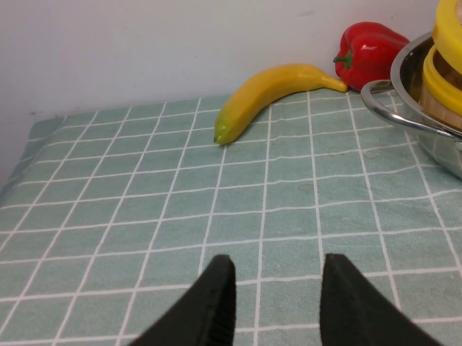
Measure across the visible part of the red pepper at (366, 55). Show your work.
True size ≈ 7.6 cm
Opposite edges: (349, 86), (383, 25)
Apparent size = √((383 - 349)² + (86 - 25)²) = 70 px
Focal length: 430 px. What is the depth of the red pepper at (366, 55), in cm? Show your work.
Distance from the camera = focal length · true size / apparent size = 430 · 7.6 / 70 = 46.7 cm
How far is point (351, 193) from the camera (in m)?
0.376
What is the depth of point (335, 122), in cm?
47.3
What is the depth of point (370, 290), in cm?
9.5
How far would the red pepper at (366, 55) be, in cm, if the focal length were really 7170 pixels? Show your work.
Distance from the camera = focal length · true size / apparent size = 7170 · 7.6 / 70 = 778.5 cm
